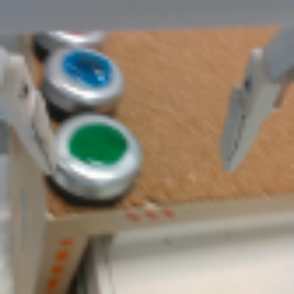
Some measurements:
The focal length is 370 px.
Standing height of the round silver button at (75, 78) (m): 0.04
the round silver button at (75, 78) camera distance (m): 0.30
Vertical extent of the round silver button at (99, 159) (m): 0.04
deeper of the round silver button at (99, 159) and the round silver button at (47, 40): round silver button at (47, 40)
